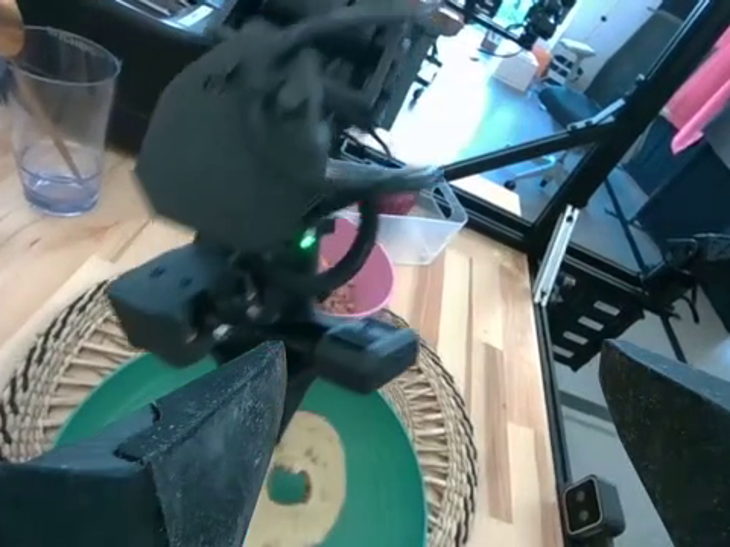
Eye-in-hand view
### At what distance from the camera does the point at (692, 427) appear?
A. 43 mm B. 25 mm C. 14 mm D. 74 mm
D.

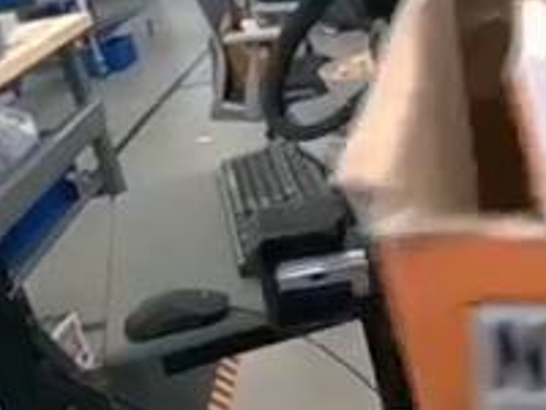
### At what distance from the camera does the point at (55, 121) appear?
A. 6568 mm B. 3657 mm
B.

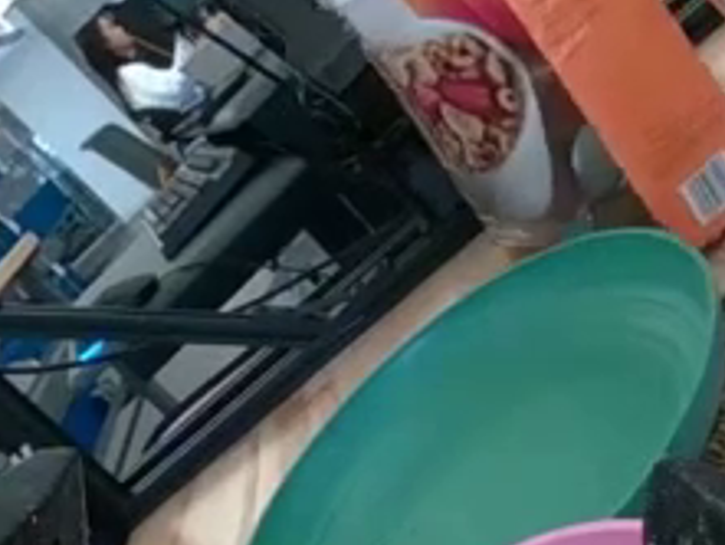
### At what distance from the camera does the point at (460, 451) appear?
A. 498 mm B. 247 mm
A.

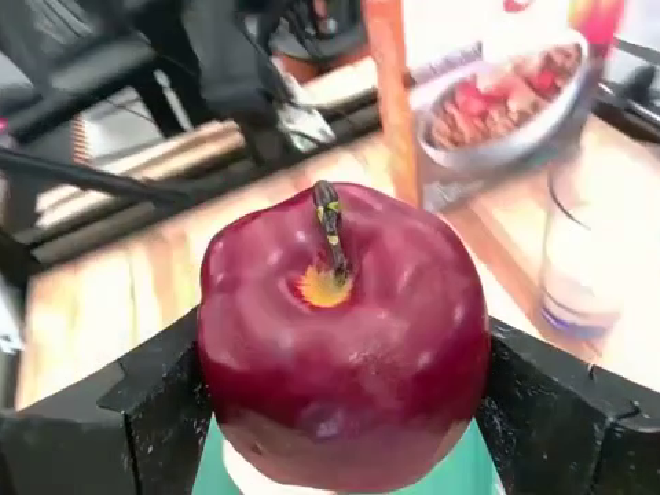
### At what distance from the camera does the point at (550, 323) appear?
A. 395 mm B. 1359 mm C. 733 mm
A.

